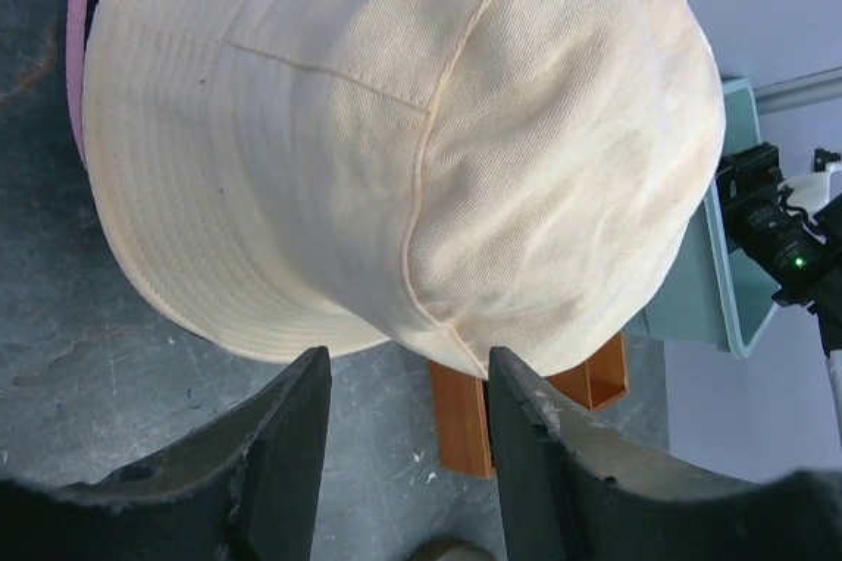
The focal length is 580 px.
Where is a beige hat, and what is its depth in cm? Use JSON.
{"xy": [438, 141], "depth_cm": 15.4}
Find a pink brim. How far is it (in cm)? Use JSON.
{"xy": [75, 25], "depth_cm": 21.8}
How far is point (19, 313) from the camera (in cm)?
27.4
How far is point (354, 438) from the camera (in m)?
0.416
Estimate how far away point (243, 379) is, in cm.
35.5
